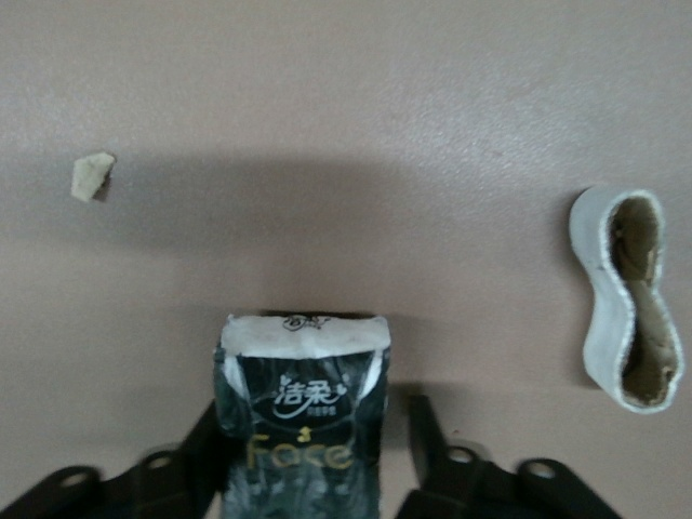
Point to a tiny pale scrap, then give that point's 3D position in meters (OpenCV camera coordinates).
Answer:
(90,174), at (-0.087, -0.029, 0.139)

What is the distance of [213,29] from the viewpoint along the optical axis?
129 mm

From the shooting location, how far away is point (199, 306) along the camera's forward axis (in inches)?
5.83

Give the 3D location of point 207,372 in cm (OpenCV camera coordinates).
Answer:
(-5.2, 4.1, 15.3)

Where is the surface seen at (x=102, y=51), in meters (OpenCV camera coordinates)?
(-0.078, -0.067, 0.131)

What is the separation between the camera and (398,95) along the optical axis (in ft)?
0.429

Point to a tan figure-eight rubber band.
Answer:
(631, 301)

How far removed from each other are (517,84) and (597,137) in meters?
0.031

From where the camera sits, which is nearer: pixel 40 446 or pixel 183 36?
pixel 183 36

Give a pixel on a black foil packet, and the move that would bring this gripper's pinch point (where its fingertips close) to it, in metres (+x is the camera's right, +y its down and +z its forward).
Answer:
(302, 406), offset (-0.001, -0.022, -0.056)

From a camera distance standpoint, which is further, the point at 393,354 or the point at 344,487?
the point at 393,354

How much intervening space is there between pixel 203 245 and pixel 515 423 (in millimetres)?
129

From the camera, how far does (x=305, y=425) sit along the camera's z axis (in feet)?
0.358

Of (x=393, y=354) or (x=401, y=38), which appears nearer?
(x=401, y=38)

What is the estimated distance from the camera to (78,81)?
0.133m

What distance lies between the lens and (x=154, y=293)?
148 mm

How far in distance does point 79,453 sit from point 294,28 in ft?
0.576

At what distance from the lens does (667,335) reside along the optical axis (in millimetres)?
129

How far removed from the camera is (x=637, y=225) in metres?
0.127

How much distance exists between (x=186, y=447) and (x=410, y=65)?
0.132 meters
